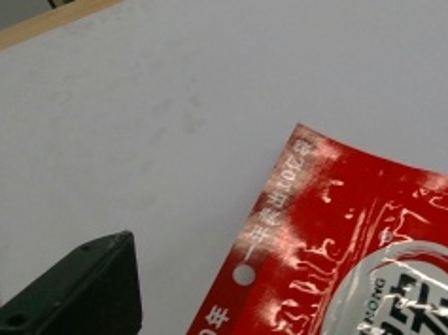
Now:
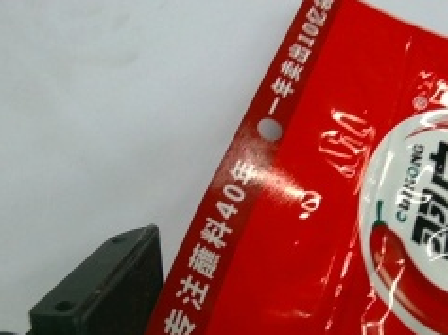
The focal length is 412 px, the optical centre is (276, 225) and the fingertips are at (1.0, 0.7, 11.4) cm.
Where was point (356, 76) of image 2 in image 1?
[327, 215]
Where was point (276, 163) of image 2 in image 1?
[247, 306]
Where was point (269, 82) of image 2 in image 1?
[247, 230]
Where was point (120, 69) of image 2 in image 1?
[142, 210]
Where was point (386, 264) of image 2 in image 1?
out of view
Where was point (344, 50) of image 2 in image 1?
[318, 191]
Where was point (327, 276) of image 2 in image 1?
out of view
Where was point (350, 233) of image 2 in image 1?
out of view
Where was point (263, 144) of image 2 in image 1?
[237, 289]
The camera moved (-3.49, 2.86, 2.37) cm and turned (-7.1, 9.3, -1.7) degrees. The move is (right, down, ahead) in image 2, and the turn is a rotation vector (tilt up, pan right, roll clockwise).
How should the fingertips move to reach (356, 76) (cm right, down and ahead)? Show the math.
Same point in image 1: (327, 215)
Lens distortion: small
Without the rotation = (327, 215) rotated by (7.1, -9.3, 1.7) degrees = (261, 164)
Shift in x = 261 - 356 = -95 px
Pixels from centre = 261 - 276 = -15 px
Depth = (focal length × move right - pixels from centre × move ahead) / shift = (412 × (-3.49) - (-15) × 2.37) / (-95) = (-1437.88 - (-35.55)) / (-95) = -1402.33 / (-95) = 14.8 cm
Right of the camera = (x - centre x) × depth / focal length = (356 - 276) × 14.8 / 412 = 2.9 cm
Down from the camera = (y - centre y) × depth / focal length = (76 - 225) × 14.8 / 412 = -5.4 cm
From the fingertips = (right, down, depth) - fingertips = (2.9, -5.4, 14.8) - (1.0, 0.7, 11.4) = (1.9, -6.1, 3.4) cm
Between the fingers? no
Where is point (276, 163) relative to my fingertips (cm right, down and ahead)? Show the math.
Same point in image 1: (247, 306)
Lens distortion: small
Without the rotation = (247, 306) rotated by (7.1, -9.3, 1.7) degrees = (178, 253)
Shift in x = 178 - 276 = -98 px
Pixels from centre = 178 - 276 = -98 px
Depth = (focal length × move right - pixels from centre × move ahead) / shift = (412 × (-3.49) - (-98) × 2.37) / (-98) = (-1437.88 - (-232.26)) / (-98) = -1205.62 / (-98) = 12.3 cm
Right of the camera = (x - centre x) × depth / focal length = (276 - 276) × 12.3 / 412 = 0.0 cm
Down from the camera = (y - centre y) × depth / focal length = (163 - 225) × 12.3 / 412 = -1.9 cm
From the fingertips = (right, down, depth) - fingertips = (0.0, -1.9, 12.3) - (1.0, 0.7, 11.4) = (-1.0, -2.6, 0.9) cm
Between the fingers? no
